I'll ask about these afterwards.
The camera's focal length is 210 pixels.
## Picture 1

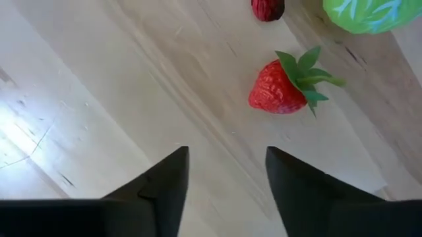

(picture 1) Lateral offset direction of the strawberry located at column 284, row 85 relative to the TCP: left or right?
right
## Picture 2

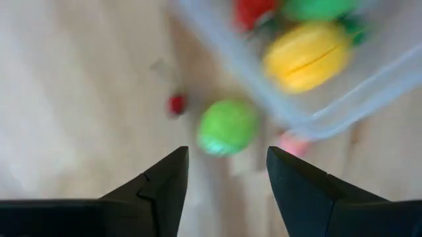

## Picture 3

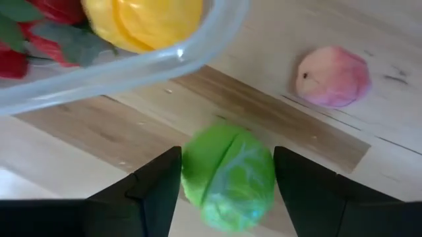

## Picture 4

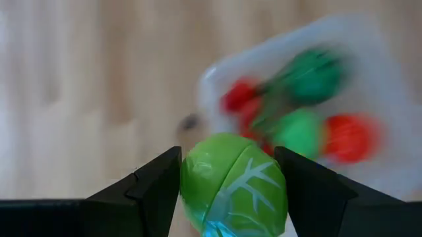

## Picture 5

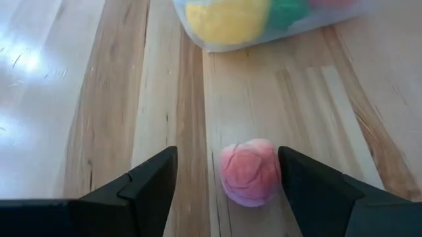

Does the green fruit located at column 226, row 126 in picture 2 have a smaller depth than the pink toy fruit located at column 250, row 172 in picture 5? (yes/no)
no
